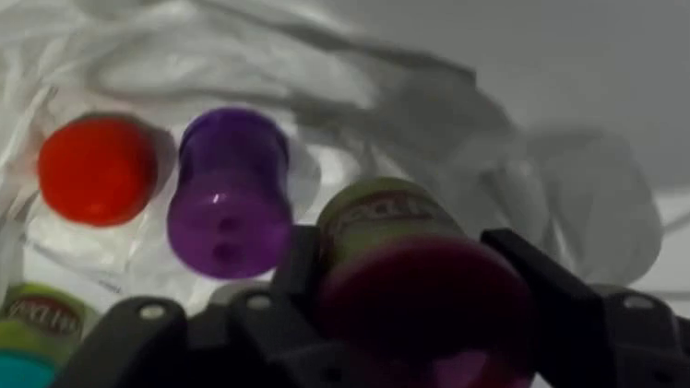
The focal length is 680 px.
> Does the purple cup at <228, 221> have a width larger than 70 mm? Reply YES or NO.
NO
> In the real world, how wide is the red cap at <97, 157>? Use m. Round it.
0.04 m
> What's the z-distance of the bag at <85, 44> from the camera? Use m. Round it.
0.24 m
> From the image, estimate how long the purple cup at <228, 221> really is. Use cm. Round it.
7 cm
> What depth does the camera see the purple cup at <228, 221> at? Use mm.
233 mm
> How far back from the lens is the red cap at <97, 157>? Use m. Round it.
0.25 m
